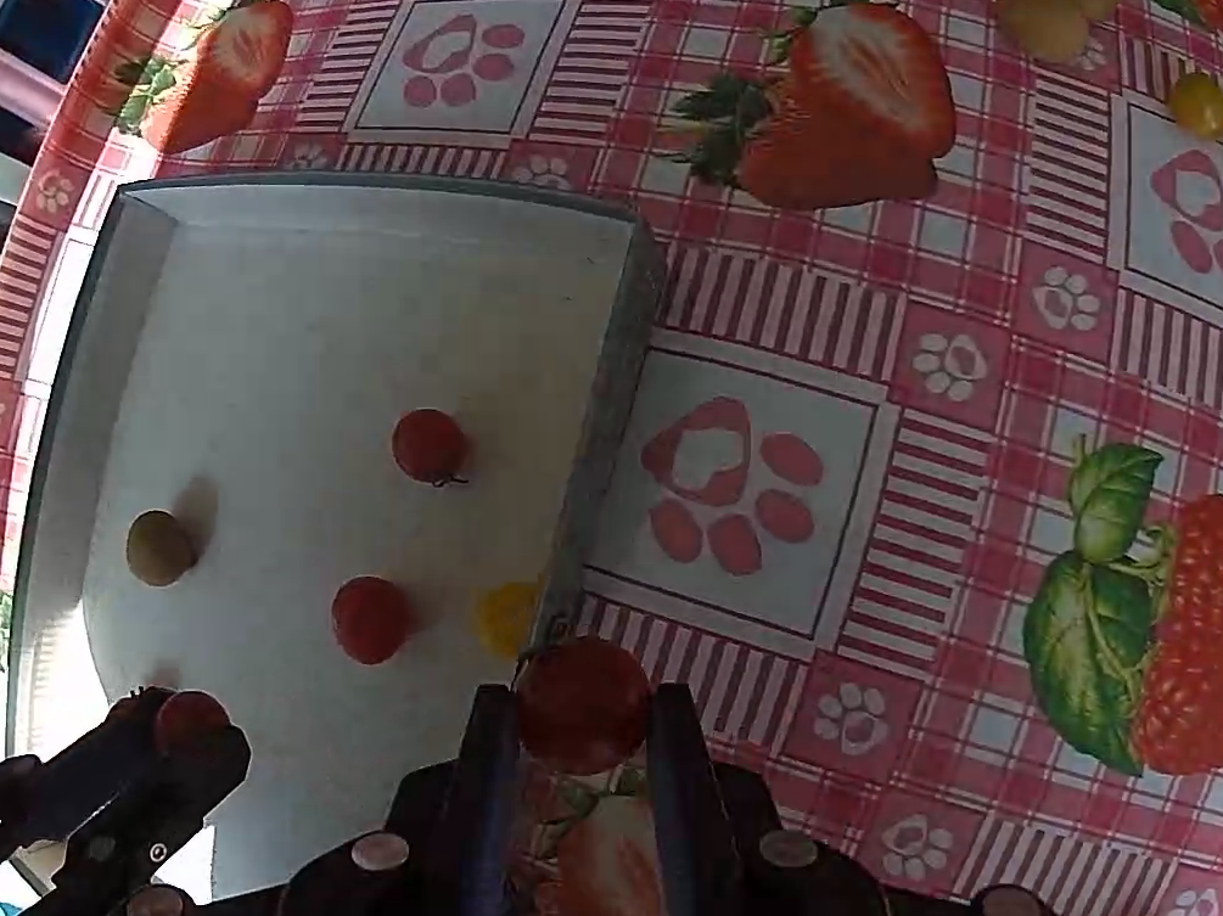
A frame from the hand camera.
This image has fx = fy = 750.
### How wide do my fingers need to spread to hold the red tomato near (585,692)?
About 20 millimeters.

### Estimate depth: the red tomato near (585,692).
About 111 millimeters.

